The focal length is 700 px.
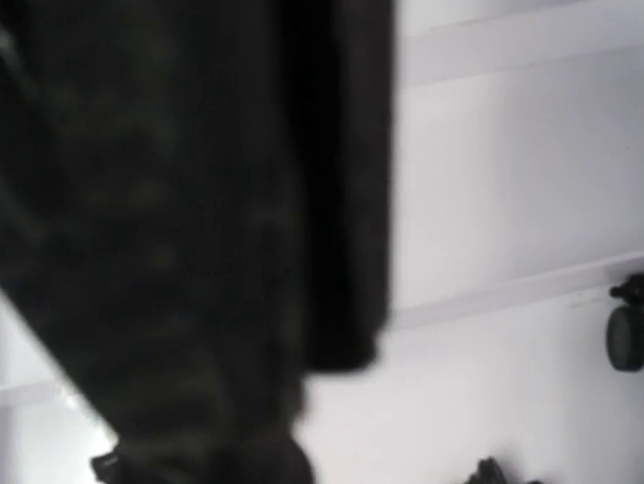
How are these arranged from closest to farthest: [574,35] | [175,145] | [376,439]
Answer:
[175,145] < [376,439] < [574,35]

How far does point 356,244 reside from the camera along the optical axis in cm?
4.9

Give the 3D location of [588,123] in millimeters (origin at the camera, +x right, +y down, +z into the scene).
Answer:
(89, -40, 224)

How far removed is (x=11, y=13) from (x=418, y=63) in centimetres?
18.9

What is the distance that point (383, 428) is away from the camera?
0.659 ft

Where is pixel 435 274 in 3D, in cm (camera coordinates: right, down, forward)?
(3.5, 1.0, 21.5)

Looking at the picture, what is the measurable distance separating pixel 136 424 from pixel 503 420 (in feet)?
0.562

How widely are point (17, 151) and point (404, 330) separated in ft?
0.567

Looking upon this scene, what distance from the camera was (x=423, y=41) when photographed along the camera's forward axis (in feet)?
0.727

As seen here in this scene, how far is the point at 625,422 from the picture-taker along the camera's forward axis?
19.3 cm

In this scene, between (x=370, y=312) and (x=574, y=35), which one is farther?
(x=574, y=35)

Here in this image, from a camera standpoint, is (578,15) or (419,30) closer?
(578,15)

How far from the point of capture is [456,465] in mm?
195

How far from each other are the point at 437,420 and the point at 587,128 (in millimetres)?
108

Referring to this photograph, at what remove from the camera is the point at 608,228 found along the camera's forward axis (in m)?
0.213

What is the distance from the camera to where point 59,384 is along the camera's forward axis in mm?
201

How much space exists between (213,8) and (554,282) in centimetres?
17.6

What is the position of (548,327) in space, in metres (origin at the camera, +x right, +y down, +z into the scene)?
(0.068, 0.026, 0.205)

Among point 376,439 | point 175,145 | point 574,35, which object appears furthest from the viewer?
point 574,35

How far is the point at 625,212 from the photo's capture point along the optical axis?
0.702 ft

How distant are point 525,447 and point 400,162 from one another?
0.320 feet

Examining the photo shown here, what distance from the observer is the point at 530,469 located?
0.193m
